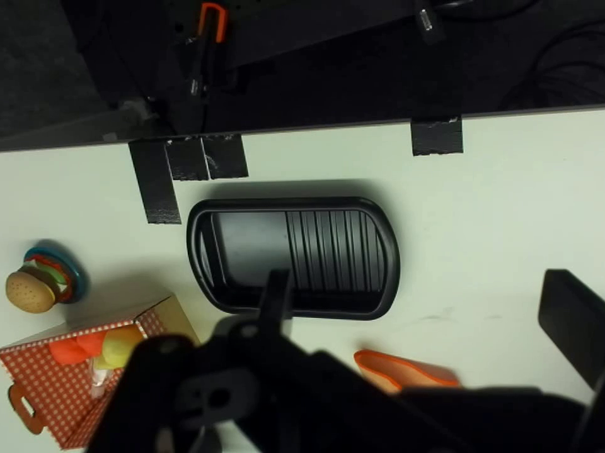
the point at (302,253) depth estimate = 56 cm
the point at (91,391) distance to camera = 74 cm
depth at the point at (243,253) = 59 cm
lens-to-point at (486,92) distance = 113 cm
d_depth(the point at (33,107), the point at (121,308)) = 85 cm
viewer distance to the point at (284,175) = 53 cm
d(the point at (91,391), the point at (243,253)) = 37 cm
